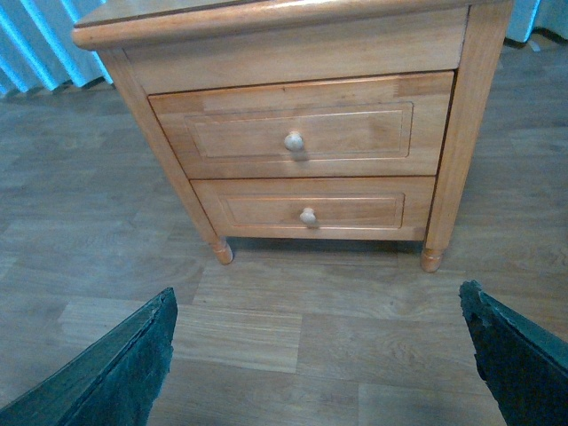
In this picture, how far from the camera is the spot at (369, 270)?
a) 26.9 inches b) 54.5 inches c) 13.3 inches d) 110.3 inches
a) 26.9 inches
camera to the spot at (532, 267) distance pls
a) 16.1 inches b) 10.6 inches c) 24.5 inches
c) 24.5 inches
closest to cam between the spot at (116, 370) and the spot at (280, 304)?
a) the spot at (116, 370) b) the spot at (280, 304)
a) the spot at (116, 370)
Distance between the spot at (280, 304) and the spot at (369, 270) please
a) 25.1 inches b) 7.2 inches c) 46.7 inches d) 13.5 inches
b) 7.2 inches
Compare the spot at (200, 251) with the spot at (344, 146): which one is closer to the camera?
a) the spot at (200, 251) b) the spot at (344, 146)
b) the spot at (344, 146)
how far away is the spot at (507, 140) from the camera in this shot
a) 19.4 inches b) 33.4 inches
b) 33.4 inches
